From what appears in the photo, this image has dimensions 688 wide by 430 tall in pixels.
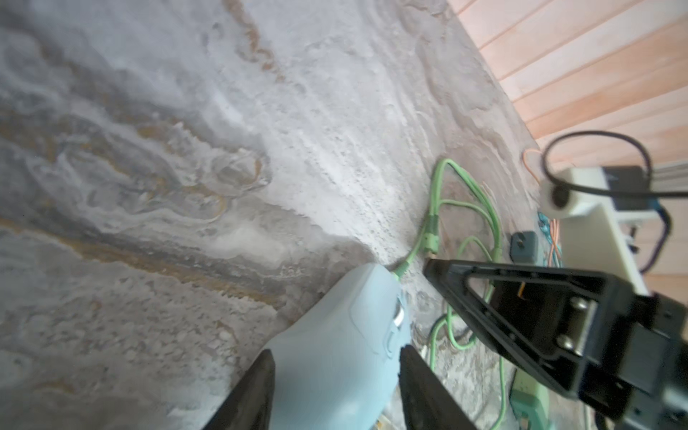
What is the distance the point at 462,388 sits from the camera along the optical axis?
21.7 centimetres

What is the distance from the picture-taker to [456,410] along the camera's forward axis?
0.201ft

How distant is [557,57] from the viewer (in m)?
0.370

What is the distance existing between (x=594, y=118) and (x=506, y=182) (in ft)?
0.964

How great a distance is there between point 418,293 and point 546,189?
0.386 feet

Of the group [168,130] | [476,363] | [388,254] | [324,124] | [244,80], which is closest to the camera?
[168,130]

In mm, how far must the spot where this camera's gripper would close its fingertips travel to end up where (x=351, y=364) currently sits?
8

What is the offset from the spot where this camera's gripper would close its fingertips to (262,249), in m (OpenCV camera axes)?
(-0.038, -0.036, 0.024)

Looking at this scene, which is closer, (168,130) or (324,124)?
(168,130)

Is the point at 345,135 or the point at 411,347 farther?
the point at 345,135

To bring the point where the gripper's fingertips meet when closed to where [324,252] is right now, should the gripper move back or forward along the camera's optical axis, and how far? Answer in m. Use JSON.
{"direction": "forward", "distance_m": 0.046}

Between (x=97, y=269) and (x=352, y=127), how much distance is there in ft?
0.482

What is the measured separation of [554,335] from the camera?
0.127 metres

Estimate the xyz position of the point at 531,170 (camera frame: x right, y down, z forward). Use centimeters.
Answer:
(34.8, -8.2, 43.3)

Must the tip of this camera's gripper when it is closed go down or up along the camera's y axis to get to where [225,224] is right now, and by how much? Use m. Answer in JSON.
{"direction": "up", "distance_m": 0.048}

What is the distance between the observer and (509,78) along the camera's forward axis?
41.3cm

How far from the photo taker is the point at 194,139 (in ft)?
0.348

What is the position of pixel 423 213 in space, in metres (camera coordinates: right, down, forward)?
(0.074, -0.005, 0.210)

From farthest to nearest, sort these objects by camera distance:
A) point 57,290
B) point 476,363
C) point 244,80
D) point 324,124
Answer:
1. point 476,363
2. point 324,124
3. point 244,80
4. point 57,290

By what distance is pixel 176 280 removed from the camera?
0.097 metres

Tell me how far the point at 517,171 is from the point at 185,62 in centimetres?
45.3

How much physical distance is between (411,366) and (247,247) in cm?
8.3

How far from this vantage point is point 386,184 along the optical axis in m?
0.183

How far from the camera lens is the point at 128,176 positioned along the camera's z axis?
0.091 m

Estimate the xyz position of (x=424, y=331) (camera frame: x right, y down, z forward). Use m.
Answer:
(0.069, 0.083, 0.192)

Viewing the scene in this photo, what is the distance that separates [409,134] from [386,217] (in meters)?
0.079

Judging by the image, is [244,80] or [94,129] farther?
[244,80]
